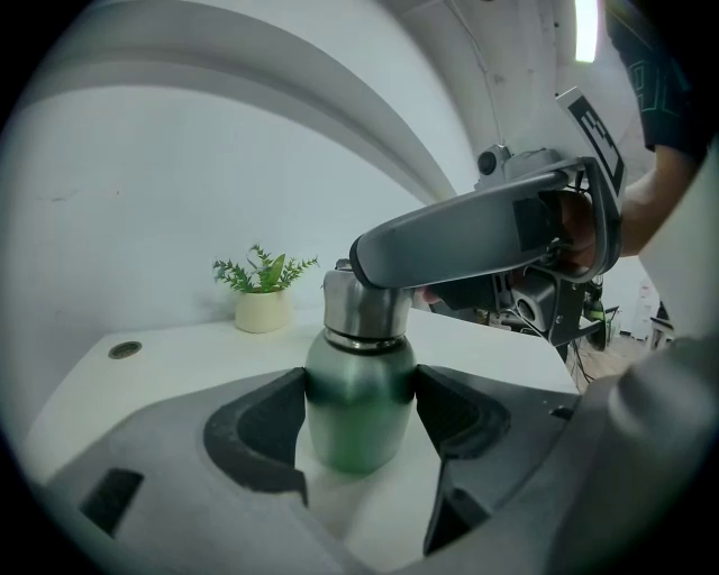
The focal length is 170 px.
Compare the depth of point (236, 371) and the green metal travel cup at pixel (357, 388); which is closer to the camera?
green metal travel cup at pixel (357, 388)

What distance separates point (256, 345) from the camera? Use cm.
25.0

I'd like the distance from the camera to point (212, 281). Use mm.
308

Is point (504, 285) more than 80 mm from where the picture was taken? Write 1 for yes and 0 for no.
1

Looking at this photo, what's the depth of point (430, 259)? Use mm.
49

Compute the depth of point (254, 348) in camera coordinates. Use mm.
240

